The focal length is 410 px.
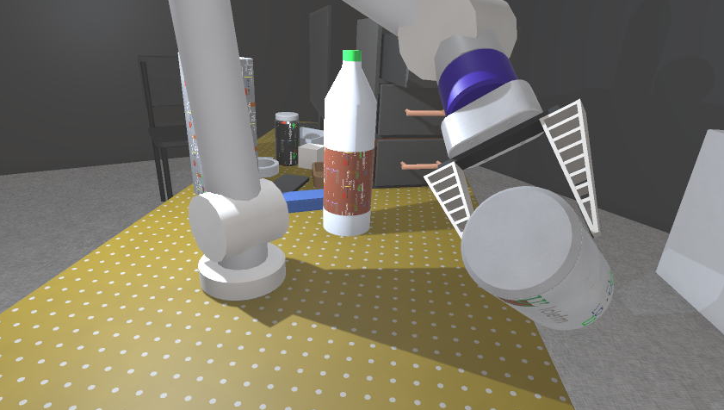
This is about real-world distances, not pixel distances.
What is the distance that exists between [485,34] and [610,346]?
59.09 inches

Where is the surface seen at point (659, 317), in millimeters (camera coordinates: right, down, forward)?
(1202, 454, 1653)

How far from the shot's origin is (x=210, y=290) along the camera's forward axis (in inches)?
21.21

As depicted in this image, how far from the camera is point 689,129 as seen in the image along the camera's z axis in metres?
2.260

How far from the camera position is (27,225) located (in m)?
2.151

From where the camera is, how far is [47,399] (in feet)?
1.266

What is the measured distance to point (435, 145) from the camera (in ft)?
3.132

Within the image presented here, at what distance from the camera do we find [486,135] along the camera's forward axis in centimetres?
34.7

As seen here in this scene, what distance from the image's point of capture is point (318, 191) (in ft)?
2.826

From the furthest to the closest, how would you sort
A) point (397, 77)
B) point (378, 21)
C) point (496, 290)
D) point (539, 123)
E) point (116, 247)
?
point (397, 77), point (116, 247), point (378, 21), point (539, 123), point (496, 290)

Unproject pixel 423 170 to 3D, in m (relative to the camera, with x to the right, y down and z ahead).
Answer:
(0.145, -0.083, 0.972)

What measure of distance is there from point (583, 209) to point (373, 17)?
0.970 feet

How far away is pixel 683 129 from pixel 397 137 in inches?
86.59

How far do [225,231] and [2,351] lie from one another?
0.857 ft

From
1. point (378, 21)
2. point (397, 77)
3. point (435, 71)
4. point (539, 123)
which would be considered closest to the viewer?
point (539, 123)

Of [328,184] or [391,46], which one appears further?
[391,46]

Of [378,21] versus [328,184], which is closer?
[378,21]

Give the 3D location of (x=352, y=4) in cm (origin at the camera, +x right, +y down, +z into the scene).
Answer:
(-1.0, -21.8, 44.3)

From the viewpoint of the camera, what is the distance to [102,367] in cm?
42.5

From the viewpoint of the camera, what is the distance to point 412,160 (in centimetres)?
95.6

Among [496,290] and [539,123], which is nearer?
[496,290]

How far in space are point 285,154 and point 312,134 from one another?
0.670 feet

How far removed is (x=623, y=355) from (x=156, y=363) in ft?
5.121
